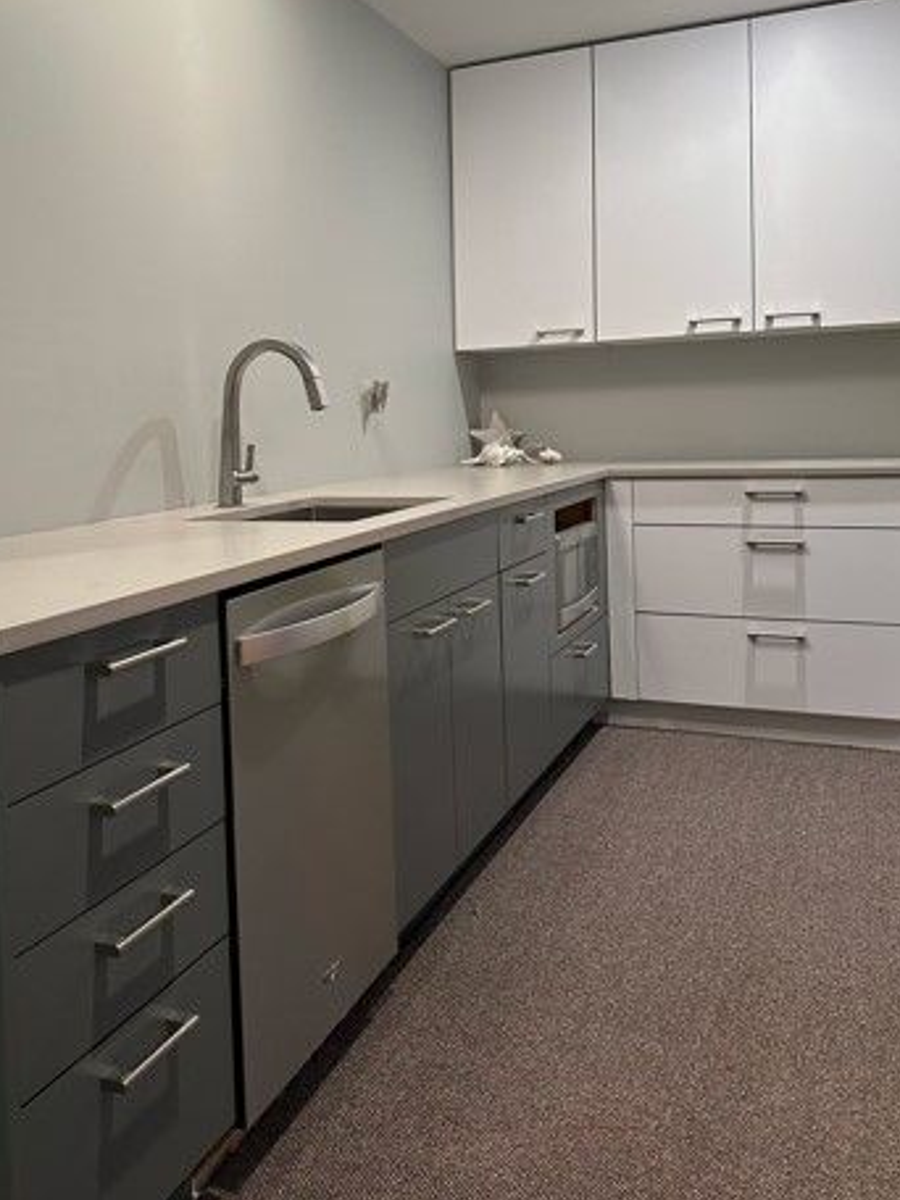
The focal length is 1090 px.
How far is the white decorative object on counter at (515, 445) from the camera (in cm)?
389.0
